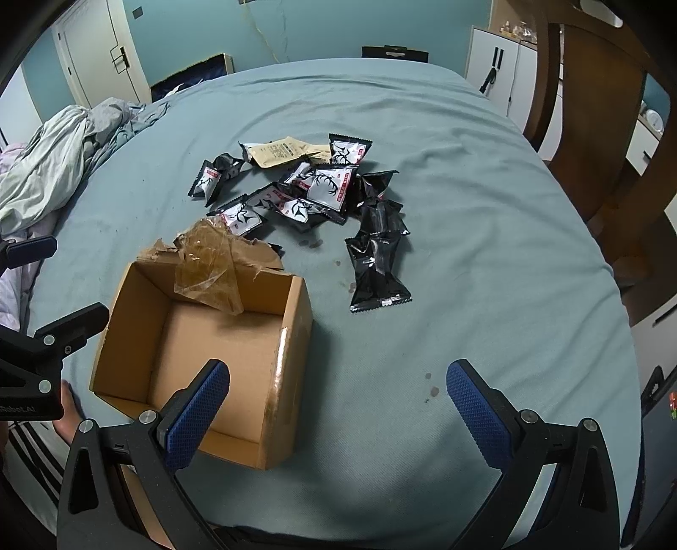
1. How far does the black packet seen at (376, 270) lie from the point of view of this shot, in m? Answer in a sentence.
The photo places the black packet seen at (376, 270) at a depth of 0.230 metres.
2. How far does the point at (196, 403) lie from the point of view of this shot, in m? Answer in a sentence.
The photo places the point at (196, 403) at a depth of 0.076 metres.
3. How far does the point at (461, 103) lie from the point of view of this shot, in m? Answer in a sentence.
The photo places the point at (461, 103) at a depth of 0.437 metres.
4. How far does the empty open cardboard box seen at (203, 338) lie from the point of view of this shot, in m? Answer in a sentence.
The photo places the empty open cardboard box seen at (203, 338) at a depth of 0.218 metres.
